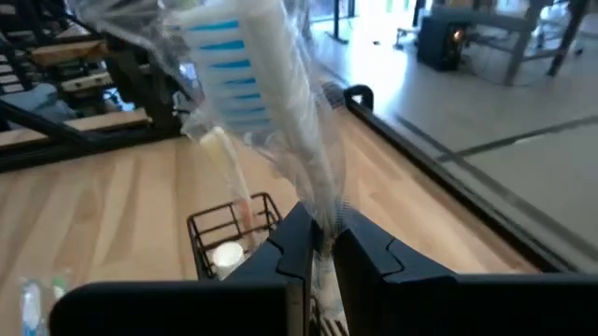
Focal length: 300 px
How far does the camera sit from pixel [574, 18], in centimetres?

Approximately 271.0 cm.

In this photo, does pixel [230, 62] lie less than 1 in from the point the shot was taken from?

no

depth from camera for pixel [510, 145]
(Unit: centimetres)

Close to 195.6 cm.

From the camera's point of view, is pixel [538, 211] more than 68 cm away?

yes

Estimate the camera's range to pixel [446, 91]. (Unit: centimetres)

Looks like 268.4 cm.

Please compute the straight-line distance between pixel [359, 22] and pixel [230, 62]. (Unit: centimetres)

~489.5 cm

